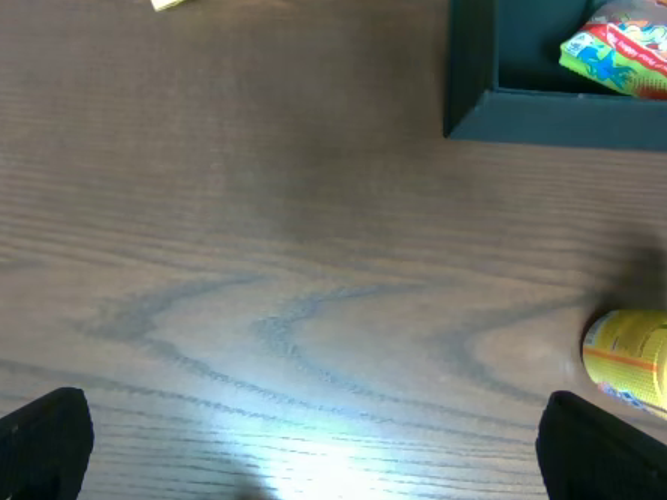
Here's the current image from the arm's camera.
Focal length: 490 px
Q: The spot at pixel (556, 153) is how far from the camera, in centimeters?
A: 31.9 cm.
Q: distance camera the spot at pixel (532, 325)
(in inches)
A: 12.2 in.
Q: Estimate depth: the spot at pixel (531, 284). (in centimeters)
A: 31.3 cm.
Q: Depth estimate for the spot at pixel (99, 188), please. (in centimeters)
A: 30.8 cm.
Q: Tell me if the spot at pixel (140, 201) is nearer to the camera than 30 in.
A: Yes.
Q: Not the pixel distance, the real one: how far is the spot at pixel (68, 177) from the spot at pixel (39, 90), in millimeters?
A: 63 mm.
